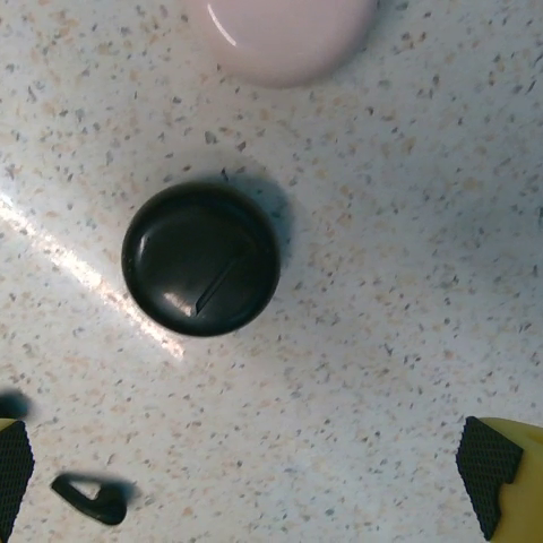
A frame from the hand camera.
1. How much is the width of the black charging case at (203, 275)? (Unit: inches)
1.9 in.
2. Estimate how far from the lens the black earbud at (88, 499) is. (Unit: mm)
178 mm.
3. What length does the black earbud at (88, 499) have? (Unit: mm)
31 mm.
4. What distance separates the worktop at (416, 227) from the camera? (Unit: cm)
14.6 cm.
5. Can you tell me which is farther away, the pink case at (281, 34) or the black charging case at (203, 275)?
The black charging case.
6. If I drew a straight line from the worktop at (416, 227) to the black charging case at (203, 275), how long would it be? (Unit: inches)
2.9 in.
